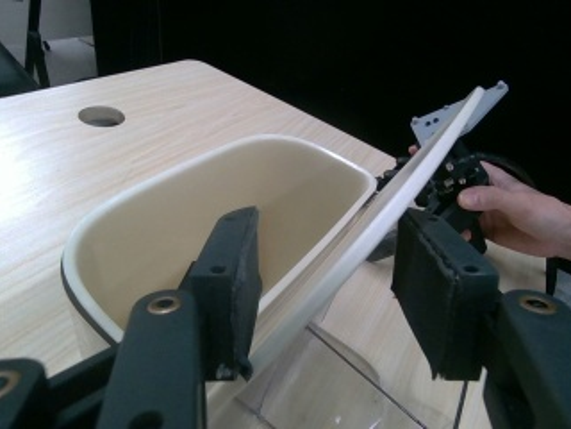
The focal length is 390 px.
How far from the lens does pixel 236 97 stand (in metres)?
0.585

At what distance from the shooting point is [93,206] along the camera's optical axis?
0.344 m

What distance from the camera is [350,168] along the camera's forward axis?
222mm

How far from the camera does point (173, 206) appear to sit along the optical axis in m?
0.183

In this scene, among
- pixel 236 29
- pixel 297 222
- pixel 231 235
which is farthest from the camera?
pixel 236 29

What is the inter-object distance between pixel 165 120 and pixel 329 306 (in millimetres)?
314

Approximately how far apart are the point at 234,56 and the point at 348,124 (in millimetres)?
392

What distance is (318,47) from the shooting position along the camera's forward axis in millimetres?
986

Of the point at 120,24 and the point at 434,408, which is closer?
the point at 434,408

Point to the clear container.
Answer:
[341, 383]

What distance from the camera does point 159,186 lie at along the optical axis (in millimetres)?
173

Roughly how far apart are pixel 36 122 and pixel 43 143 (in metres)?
0.044

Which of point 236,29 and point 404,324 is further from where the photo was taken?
point 236,29

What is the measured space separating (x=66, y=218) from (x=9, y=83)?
2.651 ft

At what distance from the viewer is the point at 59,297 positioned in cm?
26.9

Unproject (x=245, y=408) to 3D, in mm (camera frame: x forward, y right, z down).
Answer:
(243, -25, 122)

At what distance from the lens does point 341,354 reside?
28.9 centimetres

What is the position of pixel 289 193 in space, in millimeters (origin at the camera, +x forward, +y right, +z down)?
(238, 3, -13)
